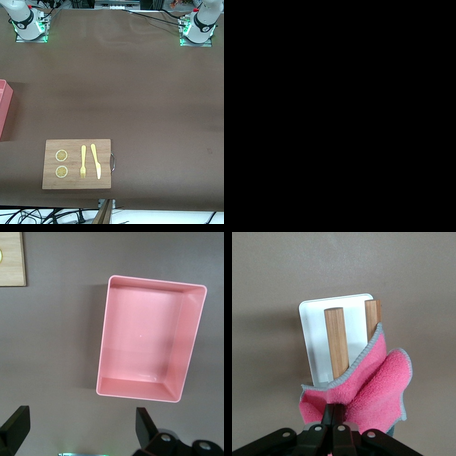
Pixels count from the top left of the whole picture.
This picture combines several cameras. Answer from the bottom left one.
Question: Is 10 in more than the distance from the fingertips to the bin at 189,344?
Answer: no

